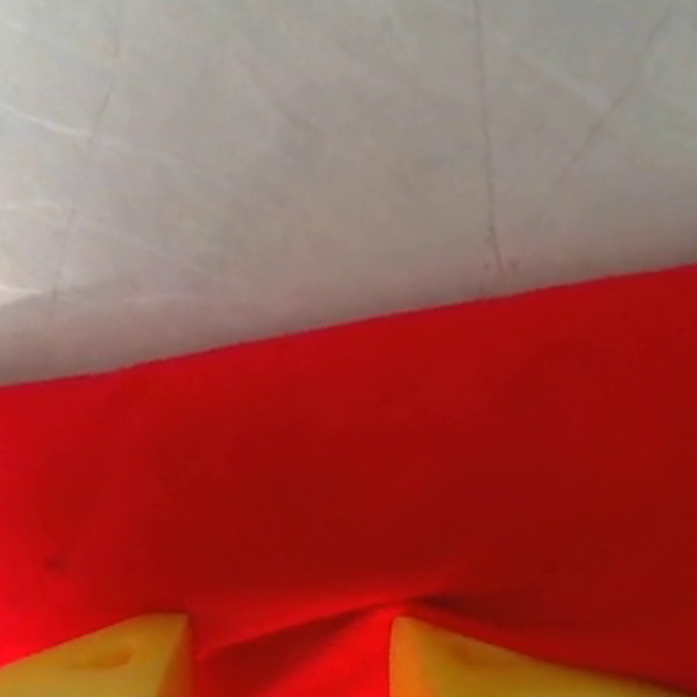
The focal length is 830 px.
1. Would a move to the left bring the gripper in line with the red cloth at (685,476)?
no
